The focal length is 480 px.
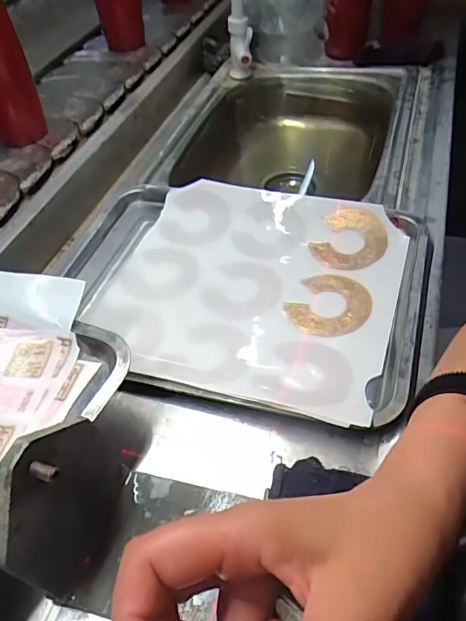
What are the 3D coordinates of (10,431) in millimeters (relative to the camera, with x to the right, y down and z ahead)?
(-170, 93, 368)

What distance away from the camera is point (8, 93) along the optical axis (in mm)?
684

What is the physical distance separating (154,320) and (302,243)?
0.190 metres

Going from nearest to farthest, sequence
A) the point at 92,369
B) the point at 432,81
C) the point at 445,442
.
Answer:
the point at 445,442 → the point at 92,369 → the point at 432,81

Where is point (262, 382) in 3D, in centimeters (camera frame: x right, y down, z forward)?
(2.6, 6.4, 42.0)

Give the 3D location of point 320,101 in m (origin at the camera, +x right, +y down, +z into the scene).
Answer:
(0.164, -0.384, 0.924)

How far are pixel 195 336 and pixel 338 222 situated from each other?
0.723 ft

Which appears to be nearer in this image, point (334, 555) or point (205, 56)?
point (334, 555)

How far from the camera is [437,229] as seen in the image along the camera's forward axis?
565 millimetres

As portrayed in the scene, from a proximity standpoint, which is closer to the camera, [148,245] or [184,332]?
[184,332]

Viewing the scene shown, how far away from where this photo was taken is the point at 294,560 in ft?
0.555

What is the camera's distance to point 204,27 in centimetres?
87.7

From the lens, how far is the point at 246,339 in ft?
1.552

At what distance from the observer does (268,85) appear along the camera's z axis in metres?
0.908

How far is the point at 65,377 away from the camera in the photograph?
1.298ft

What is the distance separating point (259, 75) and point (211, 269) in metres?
0.522

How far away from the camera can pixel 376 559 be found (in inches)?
6.47

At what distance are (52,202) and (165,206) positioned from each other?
0.447 ft

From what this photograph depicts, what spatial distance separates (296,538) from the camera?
0.563 ft

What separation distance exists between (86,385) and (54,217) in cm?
30.8

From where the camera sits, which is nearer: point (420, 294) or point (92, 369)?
point (92, 369)

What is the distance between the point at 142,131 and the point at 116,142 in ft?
0.303

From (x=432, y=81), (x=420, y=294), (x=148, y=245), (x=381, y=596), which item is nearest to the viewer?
(x=381, y=596)
